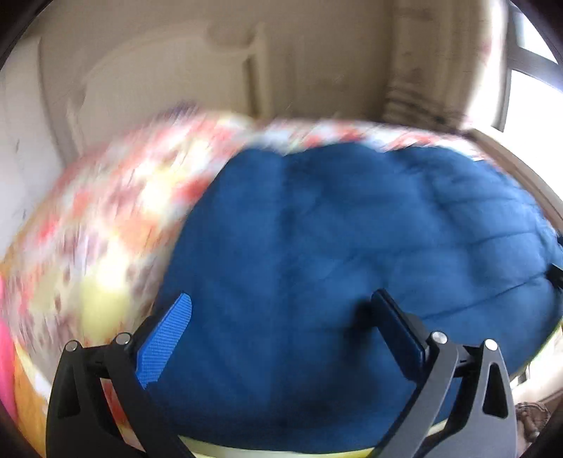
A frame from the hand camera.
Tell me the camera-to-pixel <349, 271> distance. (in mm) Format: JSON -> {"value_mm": 125}
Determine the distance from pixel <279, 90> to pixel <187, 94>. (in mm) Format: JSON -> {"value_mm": 523}
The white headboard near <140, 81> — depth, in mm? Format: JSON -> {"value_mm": 854}
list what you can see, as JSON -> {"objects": ["black gripper fingers", "dark blue fabric item", "bed", "multicolored patterned bedspread", "pale headboard", "curtain", "window"]}
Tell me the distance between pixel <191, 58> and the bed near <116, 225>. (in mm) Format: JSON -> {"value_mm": 1154}
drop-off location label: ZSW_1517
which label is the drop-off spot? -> The drop-off label is ZSW_1517.
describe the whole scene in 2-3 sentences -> It looks like a bedroom, with a bed covered in a bright patterned spread and a big dark blue piece of fabric lying over its near side. A pale headboard stands at the back, and there's a curtain by a window on the right. Black gripper fingers reach in from the bottom of the frame.
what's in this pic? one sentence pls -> A gripper's black fingers are in front of a large piece of dark blue fabric on a bed with a colorful patterned cover.
